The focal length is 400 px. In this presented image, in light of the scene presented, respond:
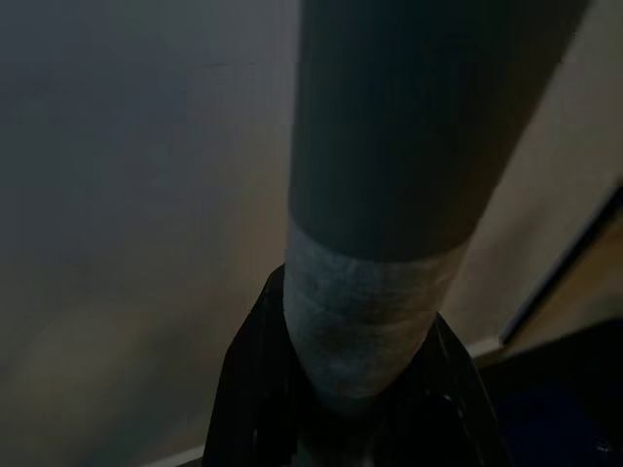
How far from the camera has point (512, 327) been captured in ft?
1.934

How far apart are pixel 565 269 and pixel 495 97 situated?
0.560 m

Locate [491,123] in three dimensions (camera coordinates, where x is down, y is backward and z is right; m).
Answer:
(-0.012, -0.043, 0.019)

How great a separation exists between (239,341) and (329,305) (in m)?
0.024

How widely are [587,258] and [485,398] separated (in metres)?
0.546

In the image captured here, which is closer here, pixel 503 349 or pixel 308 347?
pixel 308 347

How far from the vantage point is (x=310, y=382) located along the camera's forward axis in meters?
0.065

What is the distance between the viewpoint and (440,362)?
64 millimetres

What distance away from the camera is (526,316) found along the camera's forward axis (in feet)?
1.863

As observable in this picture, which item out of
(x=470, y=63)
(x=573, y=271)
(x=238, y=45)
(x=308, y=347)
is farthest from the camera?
(x=573, y=271)

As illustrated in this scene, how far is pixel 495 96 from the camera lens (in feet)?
0.134

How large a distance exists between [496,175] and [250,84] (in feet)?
0.594

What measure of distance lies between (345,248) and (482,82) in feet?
0.079

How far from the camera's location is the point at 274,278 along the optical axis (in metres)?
0.075

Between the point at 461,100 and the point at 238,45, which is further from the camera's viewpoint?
the point at 238,45

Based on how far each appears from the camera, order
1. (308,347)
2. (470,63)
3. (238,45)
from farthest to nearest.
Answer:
(238,45), (308,347), (470,63)

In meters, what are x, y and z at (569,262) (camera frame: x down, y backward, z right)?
(0.037, -0.498, 0.322)

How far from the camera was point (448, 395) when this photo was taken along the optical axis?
6.0 centimetres

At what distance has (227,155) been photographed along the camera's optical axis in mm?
230

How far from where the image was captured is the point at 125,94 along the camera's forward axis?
0.627ft

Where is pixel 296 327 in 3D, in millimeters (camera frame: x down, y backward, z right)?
(15, -61, -3)

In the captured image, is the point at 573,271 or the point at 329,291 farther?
the point at 573,271
